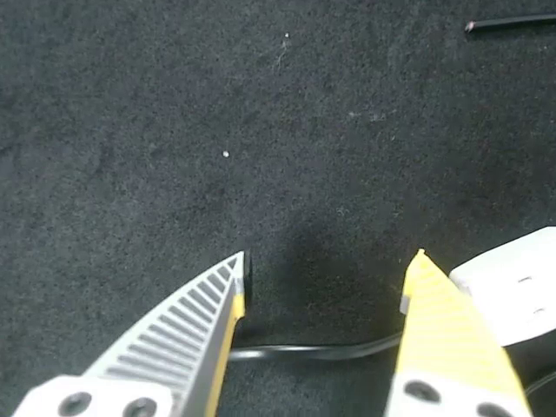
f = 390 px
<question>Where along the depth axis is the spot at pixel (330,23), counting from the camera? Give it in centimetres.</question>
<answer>About 15.2 cm</answer>
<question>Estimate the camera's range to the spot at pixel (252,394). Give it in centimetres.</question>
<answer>About 15.5 cm</answer>
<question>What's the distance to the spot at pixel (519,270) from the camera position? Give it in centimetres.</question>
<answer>About 13.8 cm</answer>
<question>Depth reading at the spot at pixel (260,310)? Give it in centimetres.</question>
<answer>About 15.4 cm</answer>
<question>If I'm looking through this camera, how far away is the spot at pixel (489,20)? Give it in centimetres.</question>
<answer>About 15.3 cm</answer>
